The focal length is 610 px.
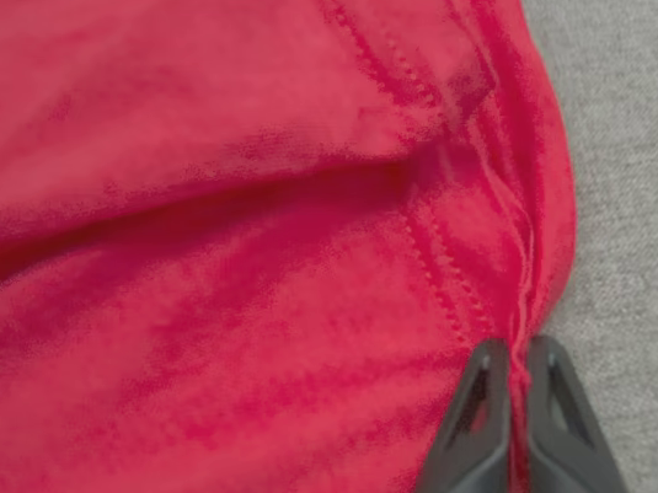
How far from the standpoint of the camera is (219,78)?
127mm

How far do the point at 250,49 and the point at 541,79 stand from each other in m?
0.058

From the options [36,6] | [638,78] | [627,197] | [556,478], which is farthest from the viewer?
[36,6]

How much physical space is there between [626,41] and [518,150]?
0.051 meters

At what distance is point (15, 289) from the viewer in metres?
0.117

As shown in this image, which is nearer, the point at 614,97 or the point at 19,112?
the point at 614,97

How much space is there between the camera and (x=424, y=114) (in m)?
0.117

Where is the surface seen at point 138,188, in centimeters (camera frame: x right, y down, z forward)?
(-3.1, -0.9, 11.7)

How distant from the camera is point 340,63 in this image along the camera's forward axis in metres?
0.126

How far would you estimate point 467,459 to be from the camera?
0.237ft

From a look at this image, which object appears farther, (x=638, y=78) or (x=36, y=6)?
(x=36, y=6)

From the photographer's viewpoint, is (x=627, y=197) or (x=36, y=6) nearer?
(x=627, y=197)

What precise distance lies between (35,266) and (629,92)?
12.2cm

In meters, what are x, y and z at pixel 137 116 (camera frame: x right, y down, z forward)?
(-0.034, -0.024, 0.127)

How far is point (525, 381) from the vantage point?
8.6 cm

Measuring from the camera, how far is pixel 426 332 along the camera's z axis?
10.2cm

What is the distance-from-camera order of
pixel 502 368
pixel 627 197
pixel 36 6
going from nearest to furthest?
pixel 502 368 < pixel 627 197 < pixel 36 6

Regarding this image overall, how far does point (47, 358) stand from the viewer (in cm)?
11.2

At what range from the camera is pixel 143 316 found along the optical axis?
0.113 m

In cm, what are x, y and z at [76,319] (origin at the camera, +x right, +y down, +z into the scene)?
(-4.1, 1.3, 11.4)

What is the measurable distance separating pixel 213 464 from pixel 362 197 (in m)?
0.053

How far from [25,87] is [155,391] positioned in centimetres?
8.5
